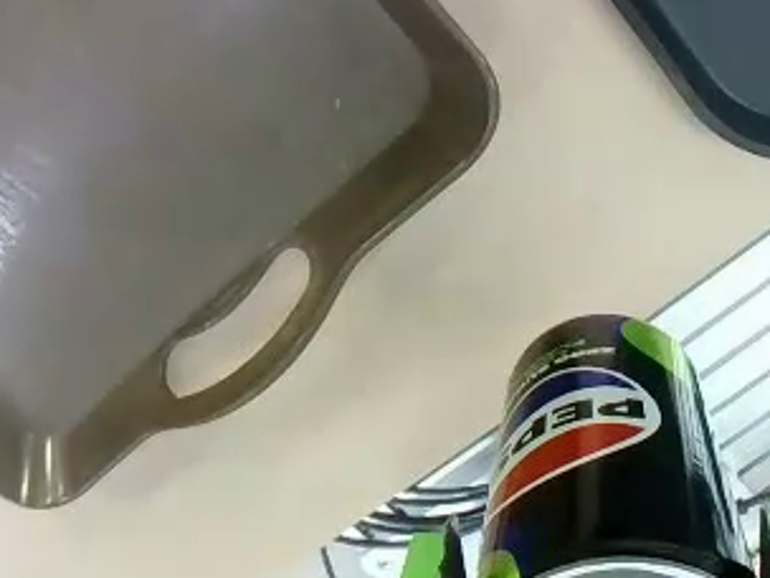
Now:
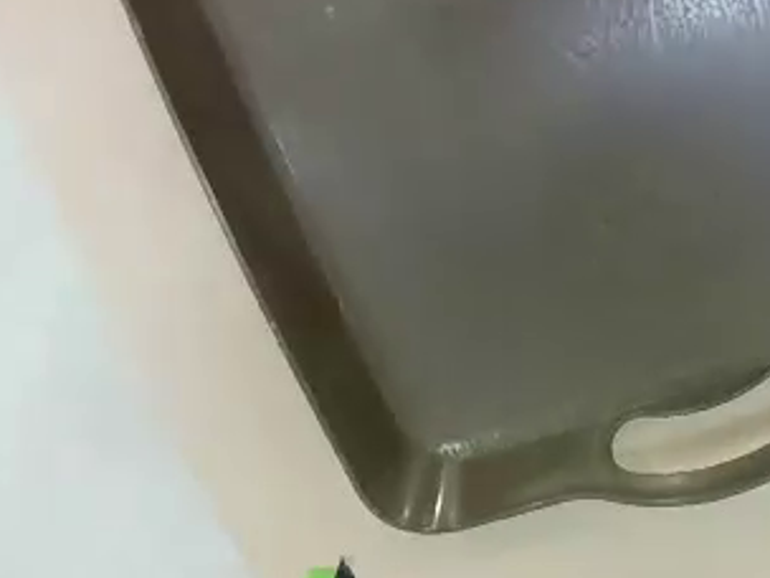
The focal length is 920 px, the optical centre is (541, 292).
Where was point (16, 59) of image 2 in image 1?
out of view
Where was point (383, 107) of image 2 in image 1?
out of view
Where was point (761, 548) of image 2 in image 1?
[361, 422]
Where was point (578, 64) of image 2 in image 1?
out of view
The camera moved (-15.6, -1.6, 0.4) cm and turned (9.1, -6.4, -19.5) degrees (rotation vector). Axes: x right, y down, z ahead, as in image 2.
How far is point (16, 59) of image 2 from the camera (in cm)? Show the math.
Same point in image 1: out of view, so can't triangulate
Estimated depth ≈ 34.3 cm
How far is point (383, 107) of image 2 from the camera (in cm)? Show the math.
Same point in image 1: out of view, so can't triangulate
Estimated depth ≈ 33.1 cm
